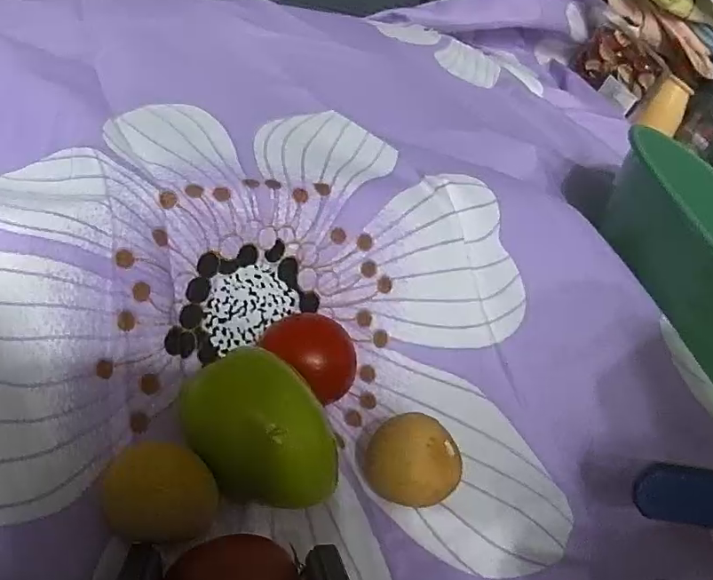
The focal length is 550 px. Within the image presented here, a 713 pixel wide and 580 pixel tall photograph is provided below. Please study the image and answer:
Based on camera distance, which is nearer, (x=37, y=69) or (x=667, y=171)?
(x=37, y=69)

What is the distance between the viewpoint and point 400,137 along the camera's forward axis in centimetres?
30.6

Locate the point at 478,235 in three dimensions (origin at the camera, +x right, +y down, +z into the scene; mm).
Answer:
(50, -24, 223)

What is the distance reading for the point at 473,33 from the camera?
0.582 m

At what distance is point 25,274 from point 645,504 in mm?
201

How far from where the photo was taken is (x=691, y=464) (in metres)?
0.193

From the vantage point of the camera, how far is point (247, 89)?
0.273 m

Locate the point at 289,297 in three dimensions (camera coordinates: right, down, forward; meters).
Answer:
(-0.021, 0.002, 0.176)

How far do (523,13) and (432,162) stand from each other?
45.5 centimetres

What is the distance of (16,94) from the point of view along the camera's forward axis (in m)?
0.204

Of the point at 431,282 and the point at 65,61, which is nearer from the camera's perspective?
the point at 431,282

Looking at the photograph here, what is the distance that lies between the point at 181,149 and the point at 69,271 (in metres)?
0.074

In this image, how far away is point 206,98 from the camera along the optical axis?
25.3 centimetres

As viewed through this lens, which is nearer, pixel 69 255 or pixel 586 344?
pixel 69 255

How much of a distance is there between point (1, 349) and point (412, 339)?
0.134 m

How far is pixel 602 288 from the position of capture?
23.8 centimetres

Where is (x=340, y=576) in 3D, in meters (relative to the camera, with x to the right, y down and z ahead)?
(-0.002, 0.055, 0.097)

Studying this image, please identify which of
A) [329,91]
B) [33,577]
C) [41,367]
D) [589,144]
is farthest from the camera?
[589,144]

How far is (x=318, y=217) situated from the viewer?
7.39 inches

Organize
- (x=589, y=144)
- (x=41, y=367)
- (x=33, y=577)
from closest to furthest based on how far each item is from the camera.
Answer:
(x=33, y=577) < (x=41, y=367) < (x=589, y=144)

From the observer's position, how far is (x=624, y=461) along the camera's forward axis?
0.194 metres

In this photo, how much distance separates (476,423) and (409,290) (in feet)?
0.172

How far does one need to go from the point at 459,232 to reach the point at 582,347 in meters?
0.071
